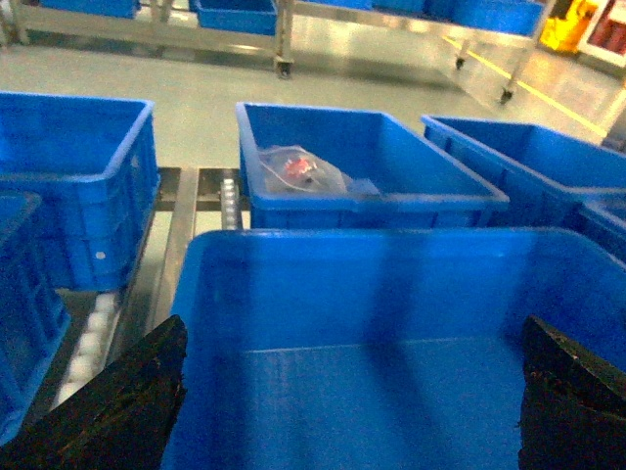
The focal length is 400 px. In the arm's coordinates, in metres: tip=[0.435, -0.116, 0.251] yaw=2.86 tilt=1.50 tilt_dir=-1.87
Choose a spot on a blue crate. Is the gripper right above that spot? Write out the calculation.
Blue crate: at (33, 315)
Going straight down, the gripper lands: below the picture
Offset right in the picture: about -0.266 m
Offset up in the picture: about 0.221 m
Picture right, in the arm's axes = (cos(yaw), sin(yaw)) = (cos(2.86), sin(2.86)) = (-0.961, 0.278)
Picture up, in the arm's axes = (-sin(yaw), cos(yaw)) = (-0.278, -0.961)
Move = offset right * picture right + offset up * picture up = -0.266 * (-0.961, 0.278) + 0.221 * (-0.278, -0.961) = (0.194, -0.286) m
New position = tip + move = (0.435, -0.116) + (0.194, -0.286) = (0.629, -0.402) m
Length of the move = sqrt(0.194^2 + (-0.286)^2) = 0.346 m
Lined up (within 0.02 m)? 0.346 >= 0.02, so no
